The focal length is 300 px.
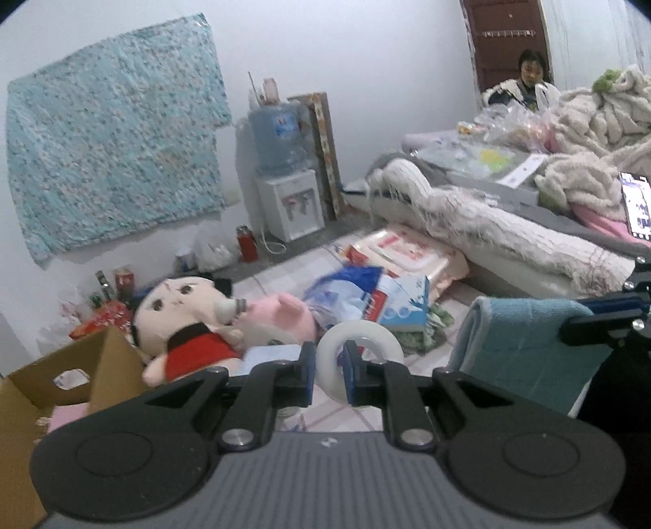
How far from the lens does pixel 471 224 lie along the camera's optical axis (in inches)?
15.51

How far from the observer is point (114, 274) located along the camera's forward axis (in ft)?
4.869

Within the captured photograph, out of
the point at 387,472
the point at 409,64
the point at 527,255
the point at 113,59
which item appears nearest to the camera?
the point at 387,472

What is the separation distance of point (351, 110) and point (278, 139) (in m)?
0.625

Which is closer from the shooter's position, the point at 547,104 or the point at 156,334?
the point at 156,334

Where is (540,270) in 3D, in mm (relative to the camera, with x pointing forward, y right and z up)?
(321, 270, 12)

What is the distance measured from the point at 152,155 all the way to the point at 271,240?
86.8cm

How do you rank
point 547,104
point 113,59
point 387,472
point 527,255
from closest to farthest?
1. point 387,472
2. point 527,255
3. point 547,104
4. point 113,59

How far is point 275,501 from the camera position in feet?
0.141

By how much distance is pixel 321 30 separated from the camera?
145.9cm

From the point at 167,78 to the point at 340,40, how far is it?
1.102 meters

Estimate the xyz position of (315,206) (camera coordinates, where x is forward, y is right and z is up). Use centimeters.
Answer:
(174.2, -6.5, 42.8)

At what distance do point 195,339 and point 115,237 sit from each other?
1521mm

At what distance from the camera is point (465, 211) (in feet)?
1.339

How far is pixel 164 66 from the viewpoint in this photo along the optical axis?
118.1 centimetres

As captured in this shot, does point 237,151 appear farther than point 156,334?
Yes

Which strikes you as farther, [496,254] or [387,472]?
[496,254]

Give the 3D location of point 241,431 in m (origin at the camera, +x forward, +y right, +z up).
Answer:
(0.062, -0.019, -0.034)

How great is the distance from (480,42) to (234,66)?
2.165 metres

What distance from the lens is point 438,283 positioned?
0.418 meters

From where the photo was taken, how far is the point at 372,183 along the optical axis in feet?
1.973

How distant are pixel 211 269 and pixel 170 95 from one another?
1025mm

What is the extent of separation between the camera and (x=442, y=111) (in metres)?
2.115
